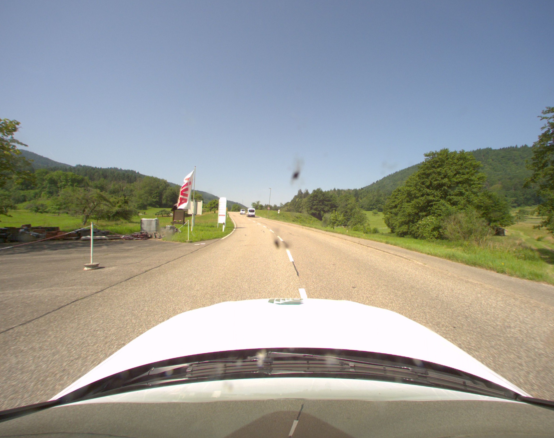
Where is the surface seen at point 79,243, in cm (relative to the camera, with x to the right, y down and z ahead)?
(-1065, 131, 1190)

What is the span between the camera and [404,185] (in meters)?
59.6

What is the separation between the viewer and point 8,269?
6.34 metres

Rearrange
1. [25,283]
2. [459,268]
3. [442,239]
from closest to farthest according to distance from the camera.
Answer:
1. [25,283]
2. [459,268]
3. [442,239]

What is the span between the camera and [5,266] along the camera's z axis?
21.9 feet

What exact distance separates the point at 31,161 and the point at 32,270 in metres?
9.72

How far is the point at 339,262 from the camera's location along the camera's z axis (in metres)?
7.09

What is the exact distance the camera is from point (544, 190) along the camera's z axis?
70.8ft

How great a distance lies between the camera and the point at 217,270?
6216 millimetres

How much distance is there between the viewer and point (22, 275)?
5736mm

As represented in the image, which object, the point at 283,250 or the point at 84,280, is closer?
the point at 84,280

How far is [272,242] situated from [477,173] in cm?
5382

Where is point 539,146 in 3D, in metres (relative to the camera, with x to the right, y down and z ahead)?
(27.56, -7.48, 21.65)

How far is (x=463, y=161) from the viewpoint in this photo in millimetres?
41465

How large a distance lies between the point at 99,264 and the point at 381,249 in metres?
10.2

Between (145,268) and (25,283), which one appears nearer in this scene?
(25,283)

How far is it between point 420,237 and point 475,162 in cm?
1733

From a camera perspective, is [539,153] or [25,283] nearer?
[25,283]

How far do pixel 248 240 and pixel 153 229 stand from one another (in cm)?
781

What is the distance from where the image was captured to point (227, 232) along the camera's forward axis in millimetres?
18473

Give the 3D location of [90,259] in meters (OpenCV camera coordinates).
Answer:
(-6.65, 1.43, 7.85)

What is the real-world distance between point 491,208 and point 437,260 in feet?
225

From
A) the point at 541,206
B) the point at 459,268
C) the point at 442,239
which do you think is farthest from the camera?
the point at 442,239
